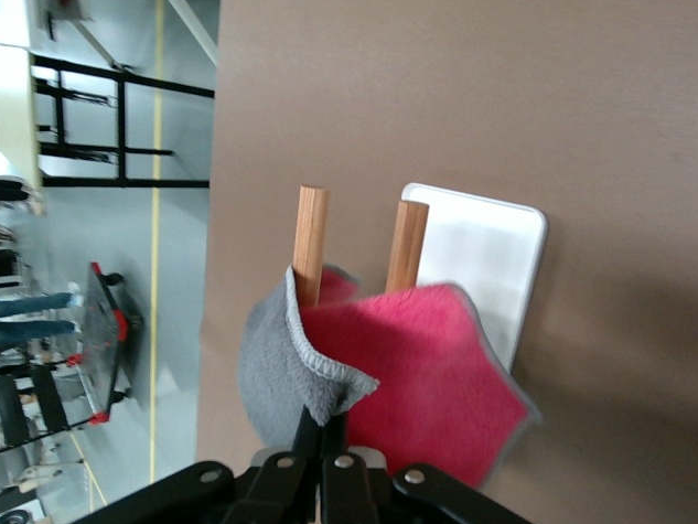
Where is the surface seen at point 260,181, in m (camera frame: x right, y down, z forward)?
(-0.095, -0.086, 0.460)

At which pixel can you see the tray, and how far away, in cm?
(481, 262), 28.4 cm

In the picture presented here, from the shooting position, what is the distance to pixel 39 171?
136.4cm

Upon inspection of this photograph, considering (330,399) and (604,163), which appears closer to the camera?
(330,399)

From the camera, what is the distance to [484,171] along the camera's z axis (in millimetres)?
282

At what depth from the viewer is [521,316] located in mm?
271

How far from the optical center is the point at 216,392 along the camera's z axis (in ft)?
1.944

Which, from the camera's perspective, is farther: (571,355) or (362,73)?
(362,73)

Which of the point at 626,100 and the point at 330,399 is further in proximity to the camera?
the point at 626,100

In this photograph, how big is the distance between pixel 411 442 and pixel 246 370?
2.95 inches

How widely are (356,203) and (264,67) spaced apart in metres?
0.186

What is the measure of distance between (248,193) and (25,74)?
1257mm

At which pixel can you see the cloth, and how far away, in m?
[415, 373], 0.176 m

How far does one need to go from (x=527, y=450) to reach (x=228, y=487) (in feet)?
0.787

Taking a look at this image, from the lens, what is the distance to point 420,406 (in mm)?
174

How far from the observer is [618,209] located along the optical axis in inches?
9.07

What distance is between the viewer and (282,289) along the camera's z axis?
18.2 centimetres

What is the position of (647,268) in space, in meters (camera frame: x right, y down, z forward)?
(0.159, 0.004, 0.224)

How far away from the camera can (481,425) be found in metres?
0.177
